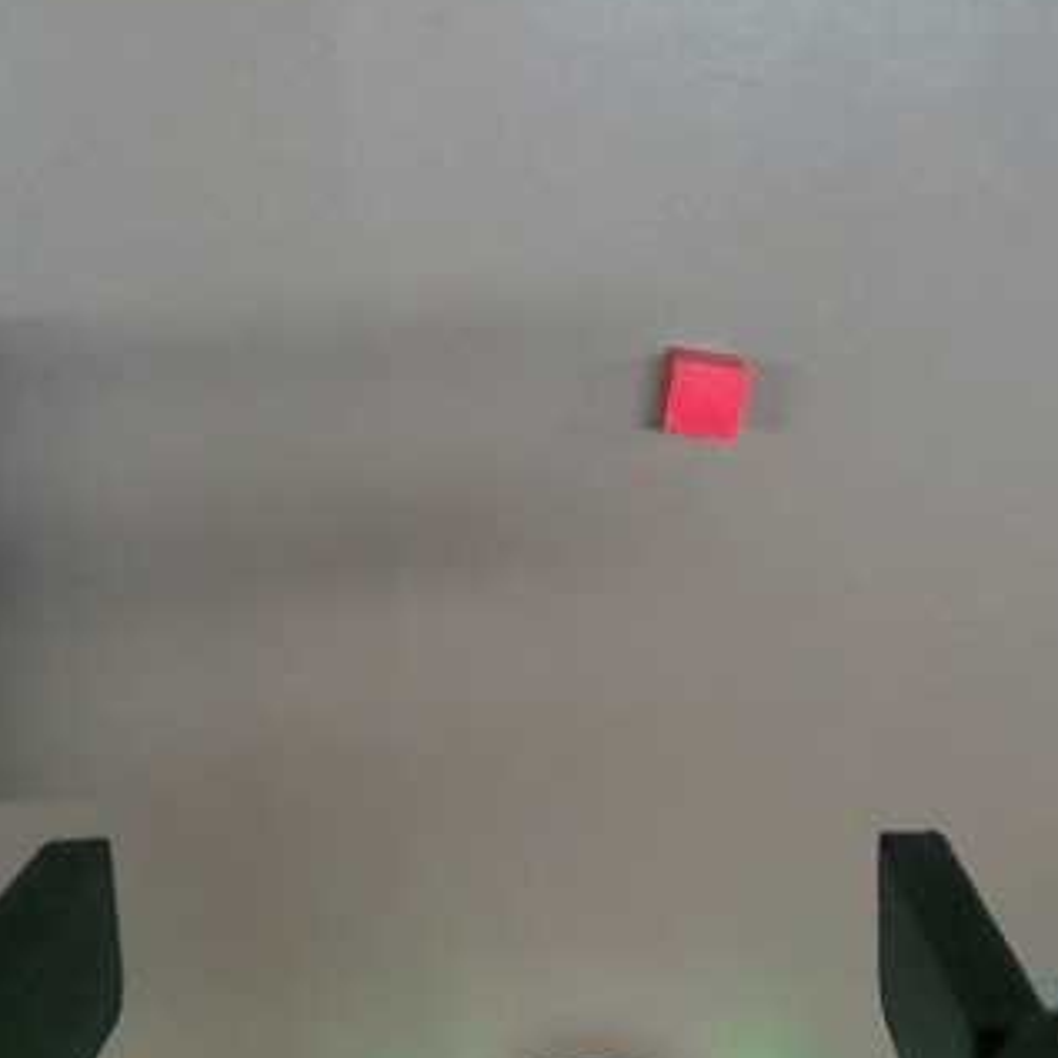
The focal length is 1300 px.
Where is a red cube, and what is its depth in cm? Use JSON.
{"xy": [705, 382], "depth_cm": 61.5}
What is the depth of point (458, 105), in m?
0.623
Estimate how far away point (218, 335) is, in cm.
64.8
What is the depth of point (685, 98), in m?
0.621
